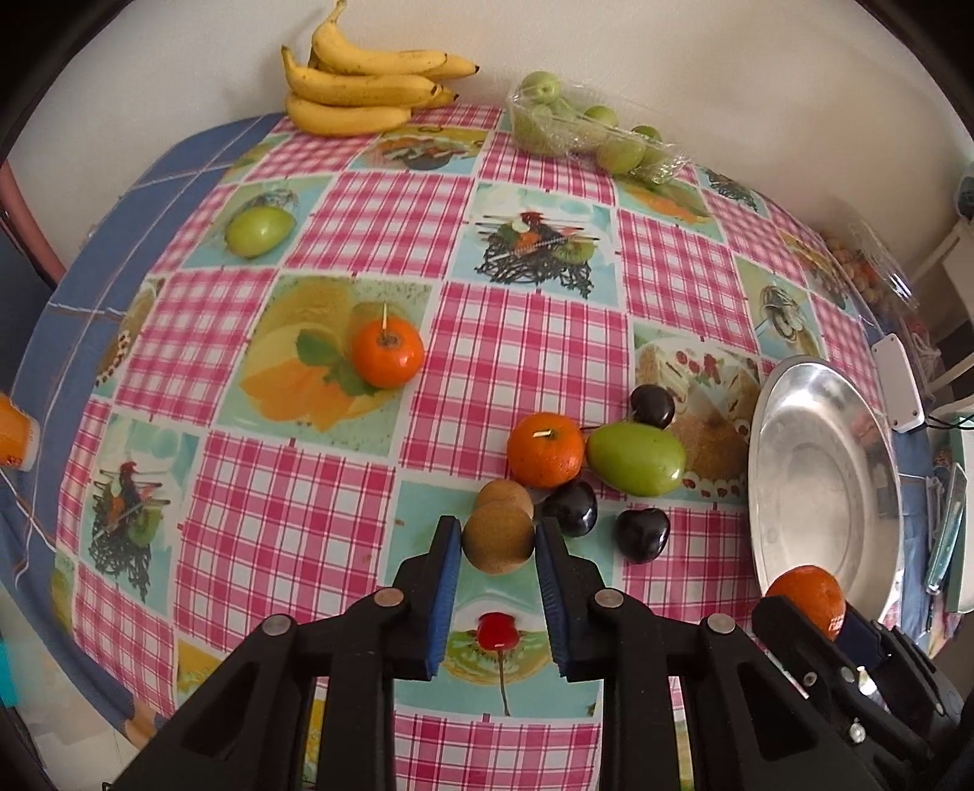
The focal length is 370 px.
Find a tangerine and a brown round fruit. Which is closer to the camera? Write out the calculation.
Tangerine: at (546, 446), depth ≈ 16.2 cm
Brown round fruit: at (498, 531), depth ≈ 12.0 cm
Compare the depths: 12.0 < 16.2
Closer: brown round fruit
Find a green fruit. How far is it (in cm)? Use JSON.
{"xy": [640, 460], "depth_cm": 16.4}
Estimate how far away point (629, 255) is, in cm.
25.0
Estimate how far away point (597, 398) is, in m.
0.206
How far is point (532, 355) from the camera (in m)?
0.210
